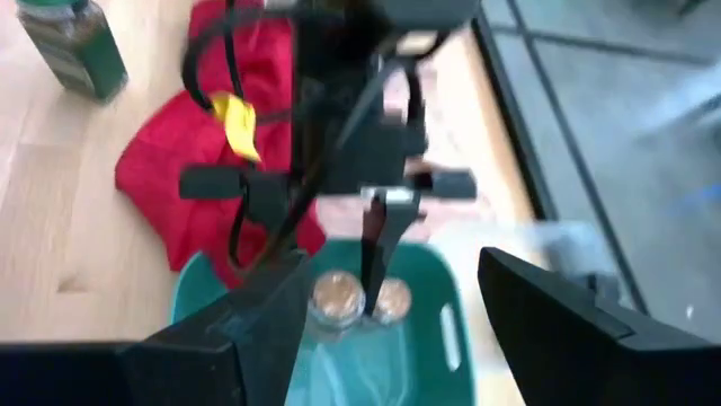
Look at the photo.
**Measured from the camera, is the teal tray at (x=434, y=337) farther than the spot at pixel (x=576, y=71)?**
no

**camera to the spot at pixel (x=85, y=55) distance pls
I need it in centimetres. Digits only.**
29.5

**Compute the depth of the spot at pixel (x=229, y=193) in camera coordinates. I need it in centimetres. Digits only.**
20.7

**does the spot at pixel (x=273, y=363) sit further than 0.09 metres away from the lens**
no

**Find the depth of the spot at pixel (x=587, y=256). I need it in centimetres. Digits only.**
37.6

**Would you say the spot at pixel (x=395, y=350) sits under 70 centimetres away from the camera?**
yes

